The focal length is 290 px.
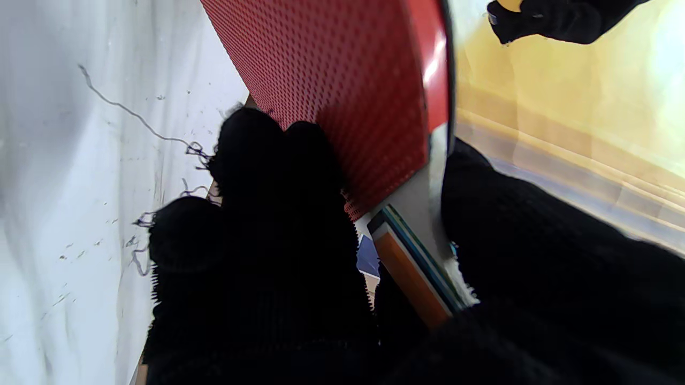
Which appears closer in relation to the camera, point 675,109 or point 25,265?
point 25,265

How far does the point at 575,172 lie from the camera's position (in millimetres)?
549

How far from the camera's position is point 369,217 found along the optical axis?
10.1 centimetres

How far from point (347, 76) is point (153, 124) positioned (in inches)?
10.47

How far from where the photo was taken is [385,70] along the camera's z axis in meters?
0.07

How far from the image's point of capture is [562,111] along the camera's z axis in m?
0.55

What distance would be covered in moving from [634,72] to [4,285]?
0.91 meters

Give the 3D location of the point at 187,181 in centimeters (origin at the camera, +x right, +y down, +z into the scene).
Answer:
(-19.7, -1.5, 37.5)

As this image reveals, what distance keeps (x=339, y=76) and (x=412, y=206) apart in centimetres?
4.1

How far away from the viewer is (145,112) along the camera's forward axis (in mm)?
258

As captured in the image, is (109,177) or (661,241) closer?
(109,177)

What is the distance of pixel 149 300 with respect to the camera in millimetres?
390

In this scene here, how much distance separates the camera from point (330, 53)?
79mm

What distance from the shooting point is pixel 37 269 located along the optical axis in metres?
0.21

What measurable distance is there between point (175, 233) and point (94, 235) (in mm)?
256

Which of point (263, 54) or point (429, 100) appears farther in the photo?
point (263, 54)

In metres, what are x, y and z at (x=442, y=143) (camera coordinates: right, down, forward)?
(0.024, -0.011, 0.069)

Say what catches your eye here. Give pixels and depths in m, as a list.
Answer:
- wooden handle (410, 272): 0.087 m
